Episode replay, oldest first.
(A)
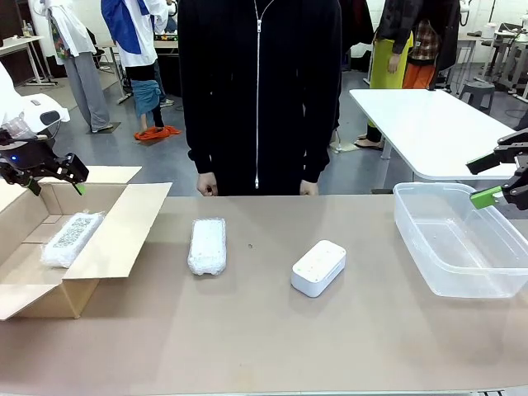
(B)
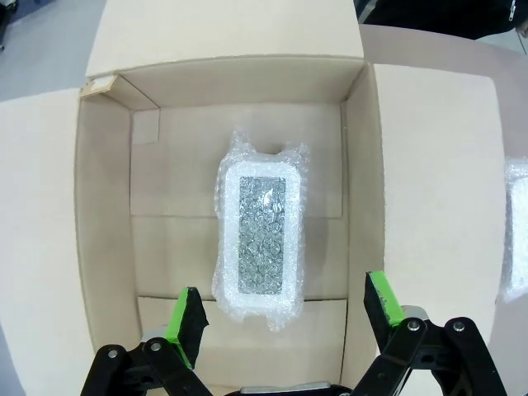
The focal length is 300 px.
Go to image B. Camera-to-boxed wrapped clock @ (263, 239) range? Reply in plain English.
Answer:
Along the camera's viewing axis, the boxed wrapped clock @ (263, 239) is 0.266 metres out.
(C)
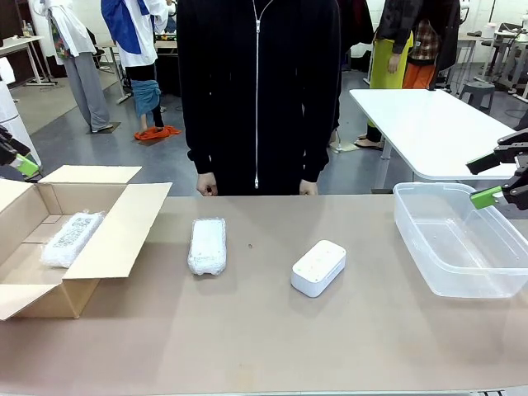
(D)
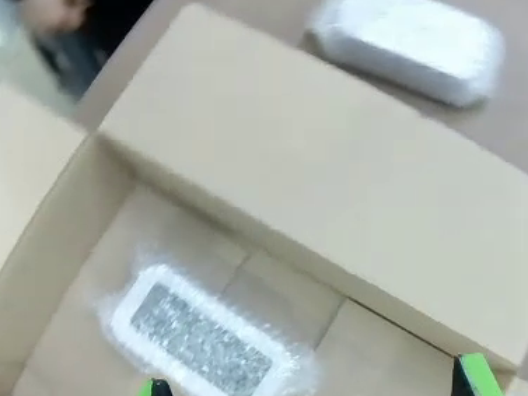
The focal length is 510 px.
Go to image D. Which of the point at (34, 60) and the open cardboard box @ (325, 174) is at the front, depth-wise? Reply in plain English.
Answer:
When the point at (34, 60) and the open cardboard box @ (325, 174) are compared by distance to the camera, the closer is the open cardboard box @ (325, 174).
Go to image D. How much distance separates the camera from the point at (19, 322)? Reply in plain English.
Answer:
The depth of the point at (19, 322) is 0.384 metres.
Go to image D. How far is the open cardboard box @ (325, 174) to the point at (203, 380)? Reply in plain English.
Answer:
Between the open cardboard box @ (325, 174) and the point at (203, 380), the distance is 0.175 metres.
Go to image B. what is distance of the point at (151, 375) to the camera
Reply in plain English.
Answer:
The camera depth at the point at (151, 375) is 0.089 metres.
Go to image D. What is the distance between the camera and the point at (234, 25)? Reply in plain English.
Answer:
The estimated depth of the point at (234, 25) from the camera is 0.366 metres.
